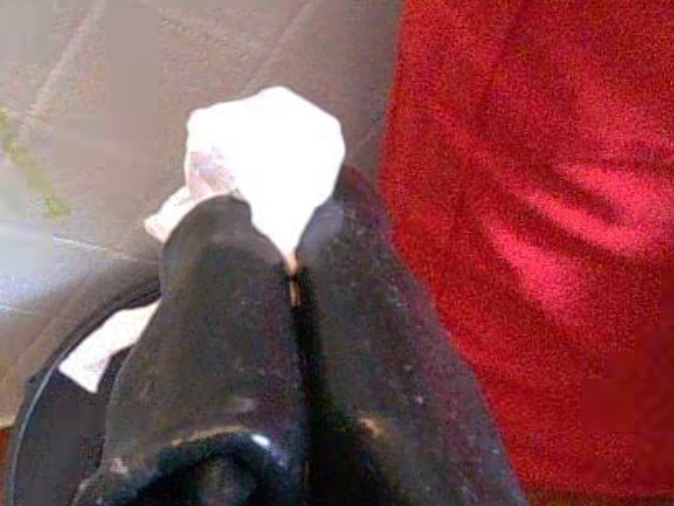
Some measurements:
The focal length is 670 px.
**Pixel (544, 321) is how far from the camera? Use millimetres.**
403

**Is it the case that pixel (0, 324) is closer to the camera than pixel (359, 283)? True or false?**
False.

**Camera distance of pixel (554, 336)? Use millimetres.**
415

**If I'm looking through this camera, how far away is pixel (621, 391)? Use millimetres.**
467

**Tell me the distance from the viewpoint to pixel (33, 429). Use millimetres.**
425

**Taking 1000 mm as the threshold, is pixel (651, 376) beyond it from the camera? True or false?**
False.

